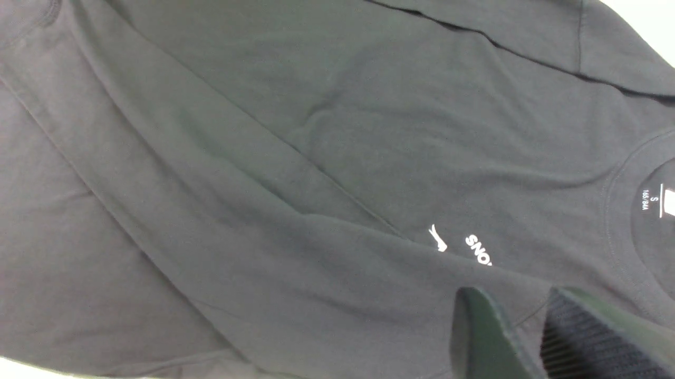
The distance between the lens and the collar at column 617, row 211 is 0.402 meters.
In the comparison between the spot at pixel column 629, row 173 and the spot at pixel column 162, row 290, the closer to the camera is the spot at pixel column 162, row 290.
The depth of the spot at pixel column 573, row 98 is 0.437 meters.
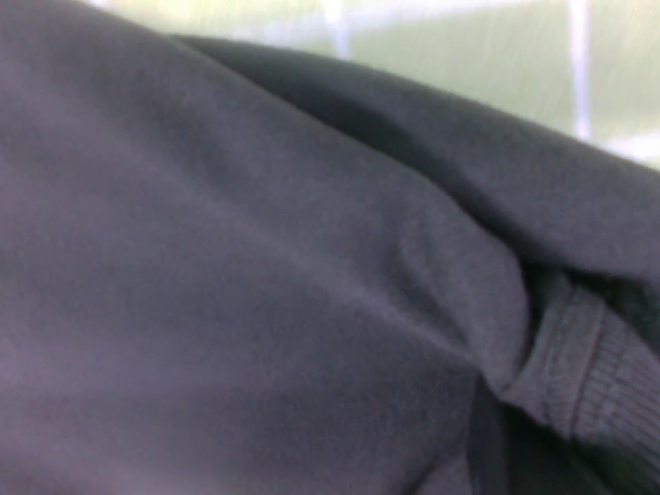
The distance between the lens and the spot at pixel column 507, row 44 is 0.131 meters.
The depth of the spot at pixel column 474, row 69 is 0.133 meters.
